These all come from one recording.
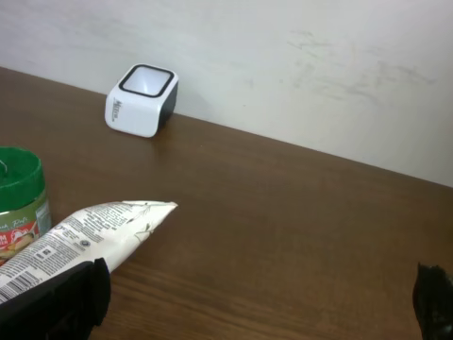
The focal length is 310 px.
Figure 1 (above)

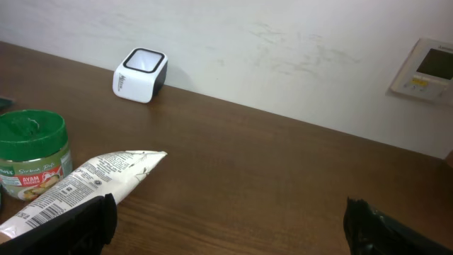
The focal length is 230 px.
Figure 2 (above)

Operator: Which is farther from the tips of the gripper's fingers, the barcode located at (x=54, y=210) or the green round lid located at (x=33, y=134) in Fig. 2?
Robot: green round lid
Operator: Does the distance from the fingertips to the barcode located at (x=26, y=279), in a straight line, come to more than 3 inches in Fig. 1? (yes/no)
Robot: Yes.
